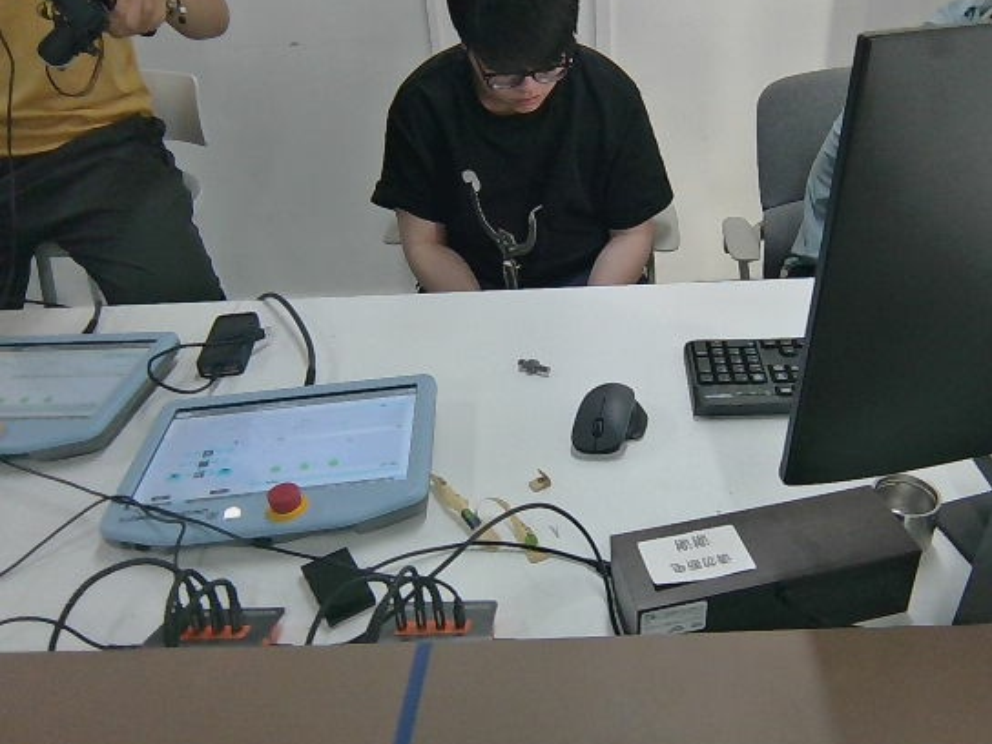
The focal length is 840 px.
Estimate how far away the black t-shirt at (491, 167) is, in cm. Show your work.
True size ~ 50.5 cm
Endpoints: (383, 167), (662, 167)
Size in pixels = 662 - 383 = 279 px
Distance from the camera = focal length * true size / size in pixels = 840 * 50.5 / 279 = 152.0 cm
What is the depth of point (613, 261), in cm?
153.7
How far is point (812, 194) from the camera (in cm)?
149.0
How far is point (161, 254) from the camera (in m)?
1.39
